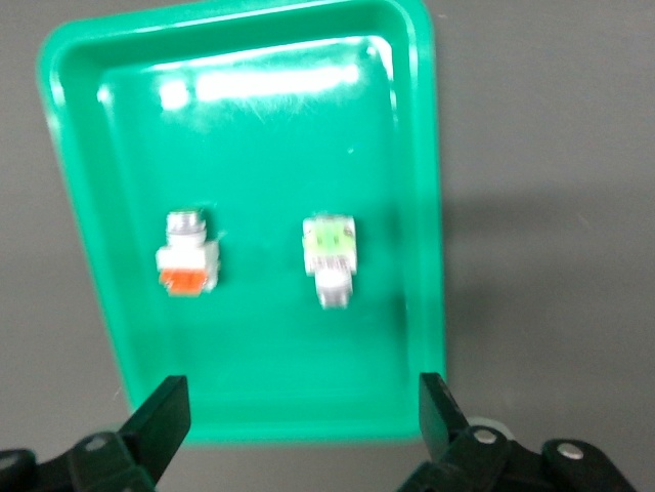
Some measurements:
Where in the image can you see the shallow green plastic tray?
column 91, row 247
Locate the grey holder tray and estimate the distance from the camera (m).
I can't find the grey holder tray in this picture.
